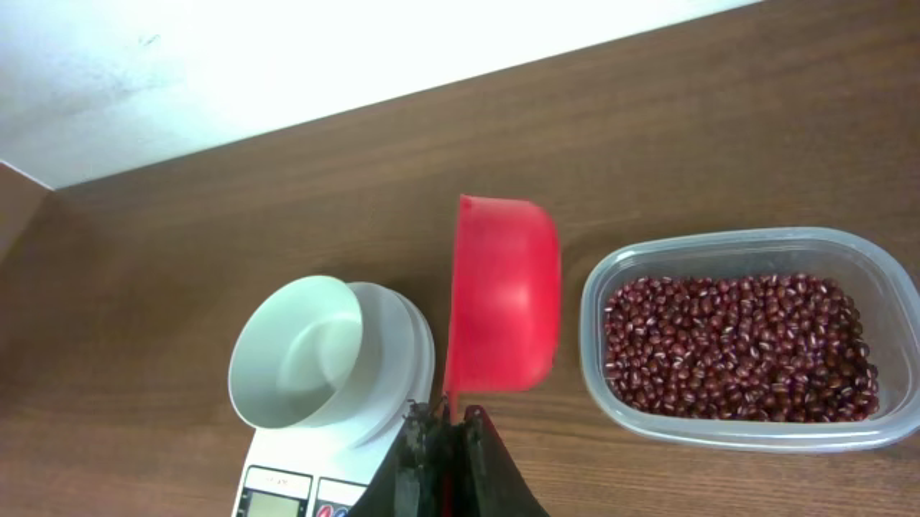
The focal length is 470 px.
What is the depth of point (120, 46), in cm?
59.9
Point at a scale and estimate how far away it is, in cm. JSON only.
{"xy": [311, 466], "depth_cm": 36.0}
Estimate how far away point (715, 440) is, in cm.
23.0
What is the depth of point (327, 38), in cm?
55.1
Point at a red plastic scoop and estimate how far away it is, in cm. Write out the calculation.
Position in the image: (503, 343)
Opposite edges: (499, 391), (513, 199)
Size in pixels = √((513 − 499)² + (391 − 199)²) = 193 px
True size ≈ 4.3 cm
Distance = focal length × true size ÷ size in pixels = 470 × 4.3 ÷ 193 = 10.5 cm
